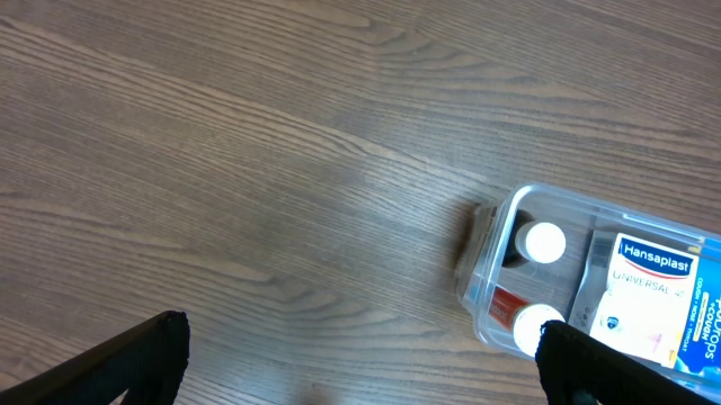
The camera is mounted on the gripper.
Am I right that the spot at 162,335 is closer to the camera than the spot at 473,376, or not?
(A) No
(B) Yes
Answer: (B)
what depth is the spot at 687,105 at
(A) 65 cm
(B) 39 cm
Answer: (B)
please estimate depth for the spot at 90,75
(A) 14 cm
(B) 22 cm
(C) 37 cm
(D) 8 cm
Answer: (C)
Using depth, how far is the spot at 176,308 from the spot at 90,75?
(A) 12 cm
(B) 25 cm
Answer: (B)
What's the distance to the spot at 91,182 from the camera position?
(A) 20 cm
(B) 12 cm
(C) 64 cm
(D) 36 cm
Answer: (D)
